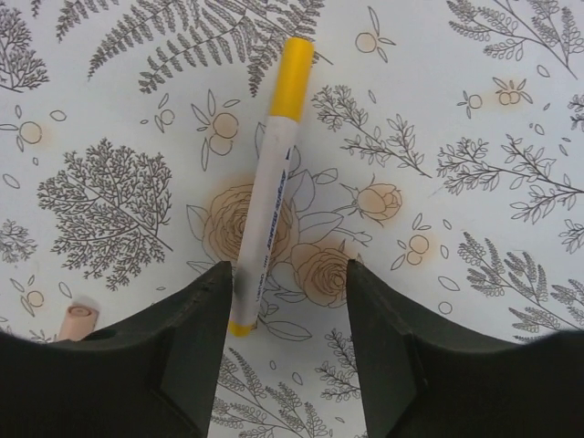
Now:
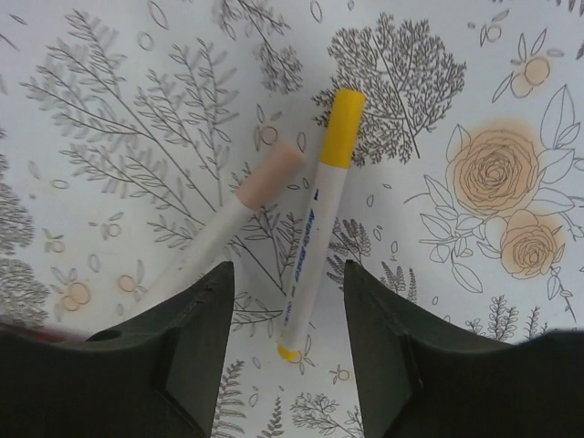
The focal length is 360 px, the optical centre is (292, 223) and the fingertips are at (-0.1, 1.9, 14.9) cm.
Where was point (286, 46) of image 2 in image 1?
[4, 221]
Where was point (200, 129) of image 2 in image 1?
out of view
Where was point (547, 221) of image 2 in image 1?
[328, 242]
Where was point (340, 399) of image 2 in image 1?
out of view
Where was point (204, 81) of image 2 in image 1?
out of view
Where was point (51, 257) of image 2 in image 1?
out of view
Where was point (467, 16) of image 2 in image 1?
[136, 116]
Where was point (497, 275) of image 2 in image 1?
[315, 313]
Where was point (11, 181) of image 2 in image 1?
out of view
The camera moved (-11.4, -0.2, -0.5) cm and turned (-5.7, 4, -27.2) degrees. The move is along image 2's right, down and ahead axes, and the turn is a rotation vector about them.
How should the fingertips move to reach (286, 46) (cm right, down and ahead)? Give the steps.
Match in image 1: (4, 221)
Lens distortion: small
Without the rotation = (4, 221) rotated by (5.7, -4, 27.2) degrees = (-2, 36)
Shift in x = -2 − 286 = -288 px
Pixels from centre = -2 − 292 = -294 px
Depth = (focal length × move right − pixels from centre × move ahead) / shift = (360 × (-11.4) − (-294) × (-0.5)) / (-288) = (-4104 − 147) / (-288) = -4251 / (-288) = 14.8 cm
Right of the camera = (x − centre x) × depth / focal length = (286 − 292) × 14.8 / 360 = -0.2 cm
Down from the camera = (y − centre y) × depth / focal length = (46 − 223) × 14.8 / 360 = -7.3 cm
From the fingertips = (right, down, depth) − fingertips = (-0.2, -7.3, 14.8) − (-0.1, 1.9, 14.9) = (-0.1, -9.2, -0.1) cm
Between the fingers? no
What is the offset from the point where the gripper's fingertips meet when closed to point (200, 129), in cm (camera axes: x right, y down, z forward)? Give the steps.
Match in image 1: out of view, so can't triangulate
Estimated depth ≈ 15.2 cm
Right of the camera = (x − centre x) × depth / focal length = (200 − 292) × 15.2 / 360 = -3.9 cm
Down from the camera = (y − centre y) × depth / focal length = (129 − 223) × 15.2 / 360 = -4.0 cm
From the fingertips = (right, down, depth) − fingertips = (-3.9, -4.0, 15.2) − (-0.1, 1.9, 14.9) = (-3.8, -5.9, 0.3) cm
Between the fingers? no
